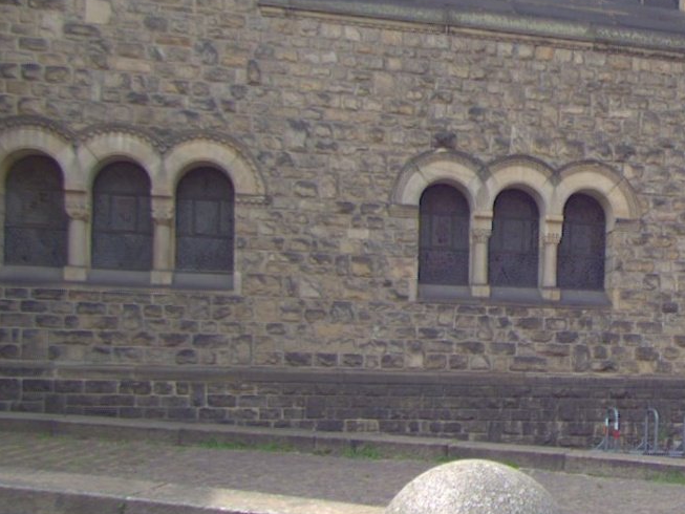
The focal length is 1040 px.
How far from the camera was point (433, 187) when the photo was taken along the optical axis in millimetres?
15235

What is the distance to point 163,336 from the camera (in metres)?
14.4

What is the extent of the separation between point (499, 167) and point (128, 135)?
4888mm

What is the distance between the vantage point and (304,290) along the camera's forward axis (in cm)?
1459

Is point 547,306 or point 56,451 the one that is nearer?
point 56,451

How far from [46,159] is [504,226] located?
609 cm

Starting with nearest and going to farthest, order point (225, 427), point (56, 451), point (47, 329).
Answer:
point (56, 451)
point (225, 427)
point (47, 329)

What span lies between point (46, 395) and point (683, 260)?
8.82 meters

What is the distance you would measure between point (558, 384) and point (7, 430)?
22.9ft

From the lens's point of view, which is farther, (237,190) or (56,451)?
(237,190)

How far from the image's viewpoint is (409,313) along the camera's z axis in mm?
14605

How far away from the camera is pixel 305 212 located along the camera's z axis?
14.6 m

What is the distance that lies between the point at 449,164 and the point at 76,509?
8943 millimetres

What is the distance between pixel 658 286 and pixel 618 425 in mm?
2435

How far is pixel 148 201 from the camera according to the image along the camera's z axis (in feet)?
49.0

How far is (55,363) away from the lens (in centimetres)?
1423

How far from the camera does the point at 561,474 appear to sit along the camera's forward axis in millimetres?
11096

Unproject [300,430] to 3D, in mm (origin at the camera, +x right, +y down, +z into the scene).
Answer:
(-477, 1939, 12336)

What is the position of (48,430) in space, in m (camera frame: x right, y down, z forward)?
(-3.20, 1.90, 12.49)

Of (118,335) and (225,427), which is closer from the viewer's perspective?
(225,427)

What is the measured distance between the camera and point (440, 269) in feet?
49.5

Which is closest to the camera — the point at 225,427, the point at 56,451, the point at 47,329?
the point at 56,451

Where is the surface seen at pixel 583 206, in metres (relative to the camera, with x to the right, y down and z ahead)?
(3.56, -0.77, 15.33)
